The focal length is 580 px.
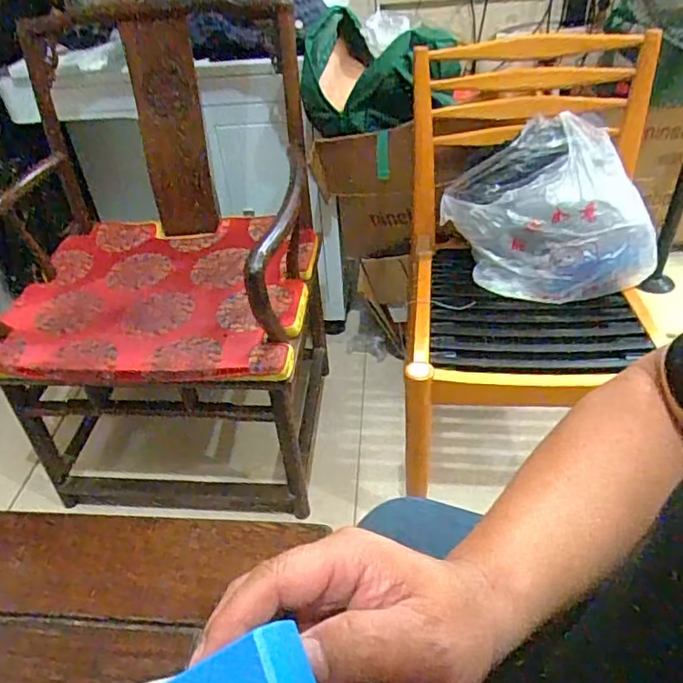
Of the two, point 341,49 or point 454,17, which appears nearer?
point 341,49

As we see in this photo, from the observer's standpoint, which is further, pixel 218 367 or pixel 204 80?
pixel 204 80

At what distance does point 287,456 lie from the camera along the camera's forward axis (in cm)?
112.5

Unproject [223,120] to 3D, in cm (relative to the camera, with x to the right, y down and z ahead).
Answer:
(-26.2, -49.0, 127.5)

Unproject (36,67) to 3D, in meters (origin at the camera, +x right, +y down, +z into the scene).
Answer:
(-0.598, -0.537, 1.103)

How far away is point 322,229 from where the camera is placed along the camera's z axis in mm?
1404

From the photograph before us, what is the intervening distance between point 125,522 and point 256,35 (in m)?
1.023

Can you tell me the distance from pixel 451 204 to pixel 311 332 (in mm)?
538

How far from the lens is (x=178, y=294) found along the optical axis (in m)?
1.093

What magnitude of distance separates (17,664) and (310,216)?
112.7cm

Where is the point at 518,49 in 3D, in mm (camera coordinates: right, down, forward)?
(312, -516, 1044)

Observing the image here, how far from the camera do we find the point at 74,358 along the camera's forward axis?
0.960 m

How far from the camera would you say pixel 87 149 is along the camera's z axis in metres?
1.407

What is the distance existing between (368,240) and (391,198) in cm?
17.6

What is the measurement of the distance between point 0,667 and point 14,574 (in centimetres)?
6.3

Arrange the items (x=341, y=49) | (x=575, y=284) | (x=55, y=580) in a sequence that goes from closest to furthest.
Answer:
(x=55, y=580)
(x=575, y=284)
(x=341, y=49)

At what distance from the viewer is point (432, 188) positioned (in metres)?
1.206

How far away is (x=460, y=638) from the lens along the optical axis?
0.811 ft

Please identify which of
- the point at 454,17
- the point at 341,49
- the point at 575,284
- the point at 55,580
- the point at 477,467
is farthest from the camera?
the point at 454,17

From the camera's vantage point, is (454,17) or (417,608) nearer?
(417,608)

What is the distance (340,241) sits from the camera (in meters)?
1.447

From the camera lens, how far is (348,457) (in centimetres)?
134.3

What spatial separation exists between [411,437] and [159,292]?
2.129 feet
